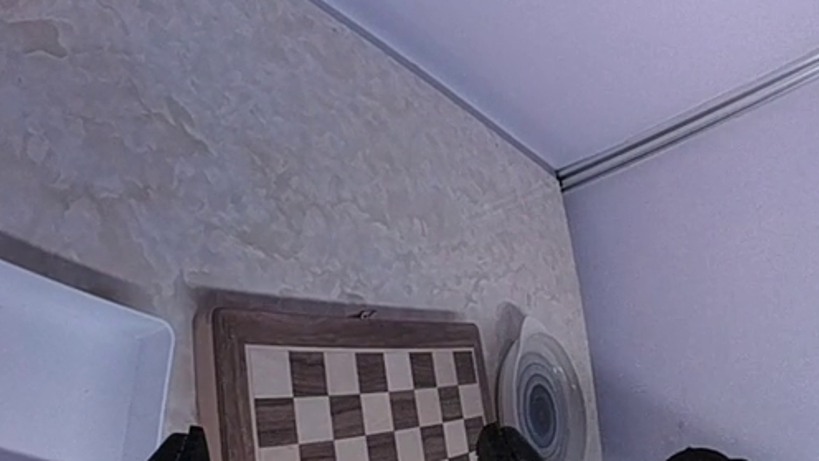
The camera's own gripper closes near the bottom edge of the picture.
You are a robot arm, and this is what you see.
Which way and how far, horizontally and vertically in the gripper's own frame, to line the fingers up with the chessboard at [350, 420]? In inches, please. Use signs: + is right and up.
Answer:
(+0.4, -8.9)
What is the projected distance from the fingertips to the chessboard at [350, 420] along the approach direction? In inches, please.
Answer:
7.7
